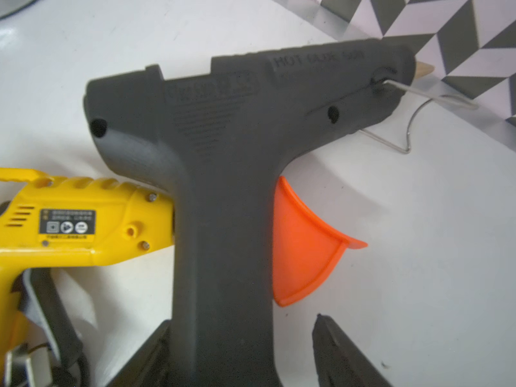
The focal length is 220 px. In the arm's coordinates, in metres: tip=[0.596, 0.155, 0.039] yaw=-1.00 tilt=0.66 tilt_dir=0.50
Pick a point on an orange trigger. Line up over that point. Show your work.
Orange trigger: at (310, 246)
Where the gripper would land: (234, 310)
Gap right in the image ≈ 0.035 m
Gap up in the image ≈ 0.032 m
Image right, in the arm's axes = (cos(yaw), sin(yaw)) = (cos(-1.00), sin(-1.00)) = (0.540, -0.841)
Image up, in the arm's axes = (-sin(yaw), cos(yaw)) = (0.841, 0.540)
Move = gap right · image right + gap up · image up = 0.035 · (0.540, -0.841) + 0.032 · (0.841, 0.540) = (0.046, -0.012) m
Goal = tip + move = (0.596, 0.155) + (0.046, -0.012) = (0.642, 0.143) m
Length of the move = √(0.046² + (-0.012)²) = 0.048 m
Lined up already (within 0.02 m)? 0.048 ≥ 0.02, so no
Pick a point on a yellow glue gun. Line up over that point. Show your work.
Yellow glue gun: at (77, 221)
Where the gripper would land: (234, 310)
Gap right in the image ≈ -0.067 m
Gap up in the image ≈ 0.040 m
Image right, in the arm's axes = (cos(yaw), sin(yaw)) = (cos(-1.00), sin(-1.00)) = (0.540, -0.841)
Image up, in the arm's axes = (-sin(yaw), cos(yaw)) = (0.841, 0.540)
Move = gap right · image right + gap up · image up = -0.067 · (0.540, -0.841) + 0.040 · (0.841, 0.540) = (-0.003, 0.078) m
Goal = tip + move = (0.596, 0.155) + (-0.003, 0.078) = (0.593, 0.233) m
Length of the move = √((-0.003)² + 0.078²) = 0.078 m
Lined up already (within 0.02 m)? 0.078 ≥ 0.02, so no
